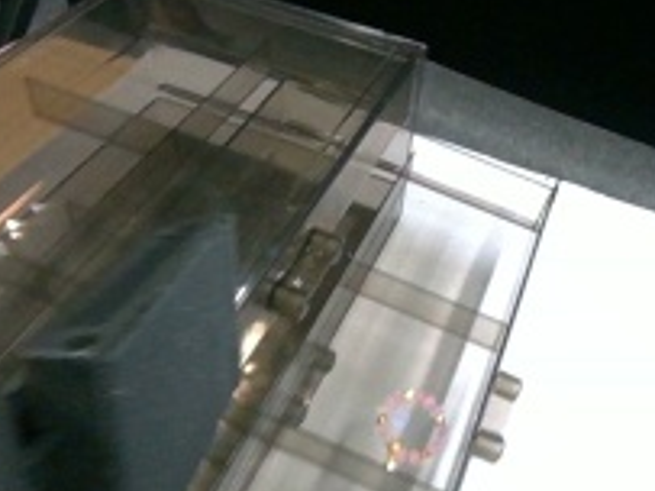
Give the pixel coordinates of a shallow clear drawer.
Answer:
[388,440]

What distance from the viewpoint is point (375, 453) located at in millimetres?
275

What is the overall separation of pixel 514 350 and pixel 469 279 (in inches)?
1.66

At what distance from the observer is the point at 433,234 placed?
0.348m

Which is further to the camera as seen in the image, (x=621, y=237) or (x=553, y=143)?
(x=553, y=143)

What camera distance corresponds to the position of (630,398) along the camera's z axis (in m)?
0.293

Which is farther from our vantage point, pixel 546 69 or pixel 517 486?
pixel 546 69

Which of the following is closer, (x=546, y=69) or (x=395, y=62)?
(x=395, y=62)

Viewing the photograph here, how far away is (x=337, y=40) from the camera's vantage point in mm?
284

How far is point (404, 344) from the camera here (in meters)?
0.306

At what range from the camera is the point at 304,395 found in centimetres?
26.7

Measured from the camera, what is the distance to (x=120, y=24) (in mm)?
308

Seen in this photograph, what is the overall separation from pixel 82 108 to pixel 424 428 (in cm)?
18.0

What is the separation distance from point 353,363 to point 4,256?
0.454ft

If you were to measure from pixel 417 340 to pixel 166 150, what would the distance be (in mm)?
131

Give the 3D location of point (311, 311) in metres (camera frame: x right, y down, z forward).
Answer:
(-0.005, 0.023, 0.252)

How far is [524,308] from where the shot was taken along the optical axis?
0.323 meters

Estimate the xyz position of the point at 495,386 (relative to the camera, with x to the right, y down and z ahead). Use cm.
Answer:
(5.9, 4.9, 23.9)
